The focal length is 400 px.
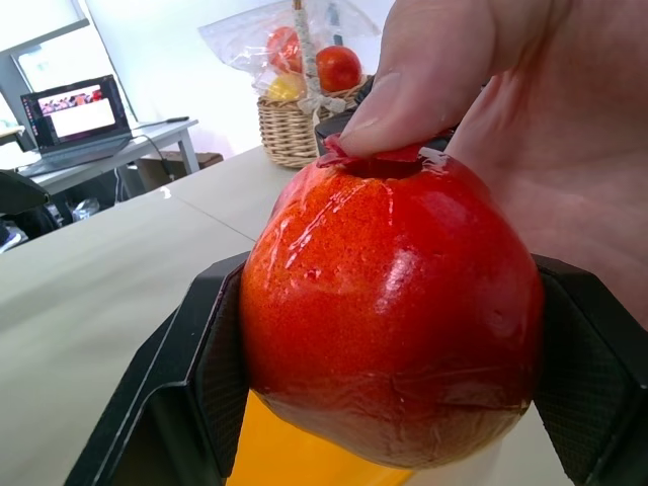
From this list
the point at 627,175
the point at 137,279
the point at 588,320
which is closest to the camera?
the point at 588,320

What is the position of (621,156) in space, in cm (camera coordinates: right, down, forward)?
(7.1, -2.0, 9.3)

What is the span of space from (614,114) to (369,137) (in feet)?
0.19

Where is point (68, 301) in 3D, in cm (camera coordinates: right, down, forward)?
(-27.4, 6.4, 43.3)

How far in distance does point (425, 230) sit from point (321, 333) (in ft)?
0.08

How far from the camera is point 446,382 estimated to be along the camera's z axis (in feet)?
0.21

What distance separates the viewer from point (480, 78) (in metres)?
0.08

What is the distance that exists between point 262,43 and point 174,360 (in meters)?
0.59

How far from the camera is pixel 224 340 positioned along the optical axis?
0.229 ft

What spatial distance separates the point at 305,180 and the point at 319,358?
3.8cm

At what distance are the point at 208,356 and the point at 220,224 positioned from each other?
1.612ft

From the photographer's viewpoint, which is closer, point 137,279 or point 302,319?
point 302,319

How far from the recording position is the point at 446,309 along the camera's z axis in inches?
2.53

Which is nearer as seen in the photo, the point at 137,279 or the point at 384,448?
the point at 384,448

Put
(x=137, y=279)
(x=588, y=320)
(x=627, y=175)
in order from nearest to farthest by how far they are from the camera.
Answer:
(x=588, y=320) < (x=627, y=175) < (x=137, y=279)

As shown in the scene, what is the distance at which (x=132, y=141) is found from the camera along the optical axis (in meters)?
1.28

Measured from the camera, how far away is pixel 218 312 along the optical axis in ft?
0.23

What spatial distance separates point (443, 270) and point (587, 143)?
62 millimetres

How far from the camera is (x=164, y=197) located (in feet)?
2.26

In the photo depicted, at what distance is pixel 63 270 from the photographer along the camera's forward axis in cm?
50.5

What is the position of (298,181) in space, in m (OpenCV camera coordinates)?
(-0.005, -0.014, 0.090)

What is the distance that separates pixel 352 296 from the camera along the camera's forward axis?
66mm

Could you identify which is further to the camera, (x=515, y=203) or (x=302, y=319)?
(x=515, y=203)
